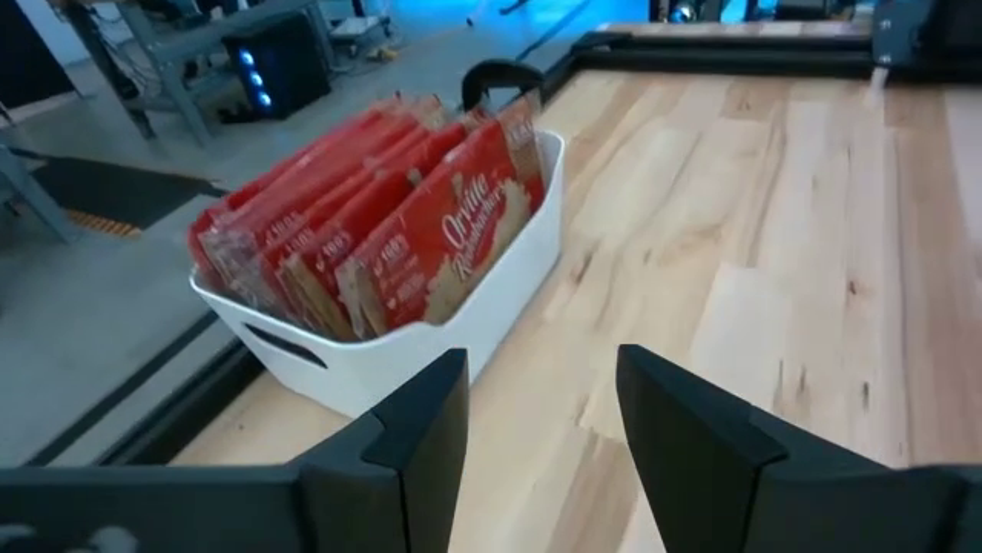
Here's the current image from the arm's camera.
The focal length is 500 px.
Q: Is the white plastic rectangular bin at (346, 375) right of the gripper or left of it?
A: left
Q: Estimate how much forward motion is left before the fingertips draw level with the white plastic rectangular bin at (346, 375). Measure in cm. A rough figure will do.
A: 10
